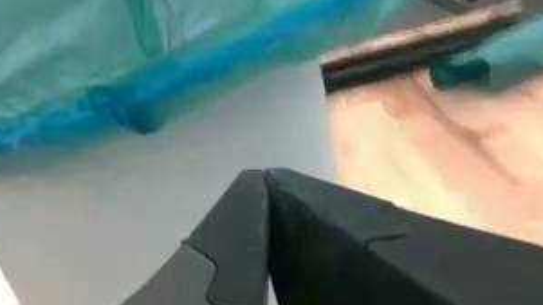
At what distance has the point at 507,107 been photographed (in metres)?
0.587

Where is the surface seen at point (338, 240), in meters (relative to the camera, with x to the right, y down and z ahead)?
(0.008, 0.011, 0.075)

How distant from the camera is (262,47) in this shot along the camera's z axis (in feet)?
0.571

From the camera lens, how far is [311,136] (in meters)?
0.231

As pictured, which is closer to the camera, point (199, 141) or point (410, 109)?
point (199, 141)

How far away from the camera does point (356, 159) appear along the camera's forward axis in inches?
22.11

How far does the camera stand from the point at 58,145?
19.2cm

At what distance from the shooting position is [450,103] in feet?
2.054

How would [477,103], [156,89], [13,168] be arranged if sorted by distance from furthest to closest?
[477,103]
[13,168]
[156,89]

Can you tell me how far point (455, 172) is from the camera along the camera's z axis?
0.502 meters

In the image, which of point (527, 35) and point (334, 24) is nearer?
point (334, 24)

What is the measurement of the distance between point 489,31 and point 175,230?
65.2cm

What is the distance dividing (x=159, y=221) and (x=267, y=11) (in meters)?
0.091

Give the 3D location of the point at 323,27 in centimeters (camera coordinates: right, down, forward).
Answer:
(1.5, -3.8, 17.6)

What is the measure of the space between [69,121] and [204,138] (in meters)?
0.048

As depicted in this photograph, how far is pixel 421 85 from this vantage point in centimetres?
69.0

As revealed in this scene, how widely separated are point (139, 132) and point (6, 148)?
48 mm

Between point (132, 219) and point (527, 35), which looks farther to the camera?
point (527, 35)

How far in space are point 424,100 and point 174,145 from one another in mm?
490

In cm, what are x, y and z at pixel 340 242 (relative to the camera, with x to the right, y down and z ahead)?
(0.8, 1.1, 7.5)

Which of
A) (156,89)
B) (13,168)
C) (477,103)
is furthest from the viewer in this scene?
(477,103)

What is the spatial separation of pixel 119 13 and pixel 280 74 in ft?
0.209

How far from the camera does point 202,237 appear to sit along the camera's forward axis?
77 millimetres
